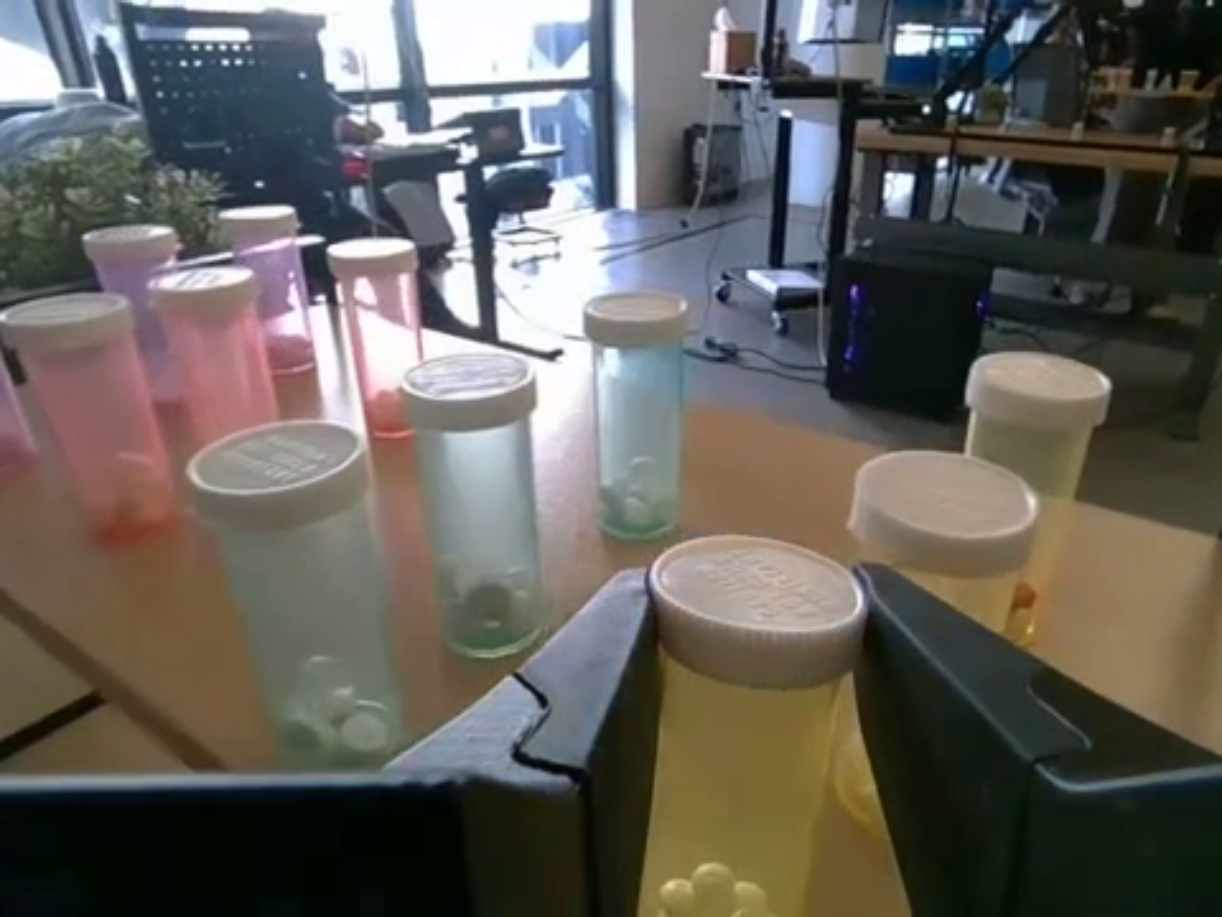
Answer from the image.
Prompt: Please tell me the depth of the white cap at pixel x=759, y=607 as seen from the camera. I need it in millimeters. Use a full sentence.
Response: The distance between the lens and the white cap at pixel x=759, y=607 is 94 millimeters.

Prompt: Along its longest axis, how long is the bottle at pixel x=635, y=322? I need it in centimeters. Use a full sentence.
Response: The true length of the bottle at pixel x=635, y=322, not its pixel size, is 6.5 centimeters.

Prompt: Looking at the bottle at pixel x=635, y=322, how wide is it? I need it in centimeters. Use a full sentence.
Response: The bottle at pixel x=635, y=322 measures 2.1 centimeters across.

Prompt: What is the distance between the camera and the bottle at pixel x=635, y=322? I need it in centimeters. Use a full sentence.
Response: The camera is separated from the bottle at pixel x=635, y=322 by 19.3 centimeters.

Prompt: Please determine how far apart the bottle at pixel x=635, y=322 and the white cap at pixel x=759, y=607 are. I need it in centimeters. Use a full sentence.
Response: distance from the bottle at pixel x=635, y=322 to the white cap at pixel x=759, y=607 is roughly 11.2 centimeters

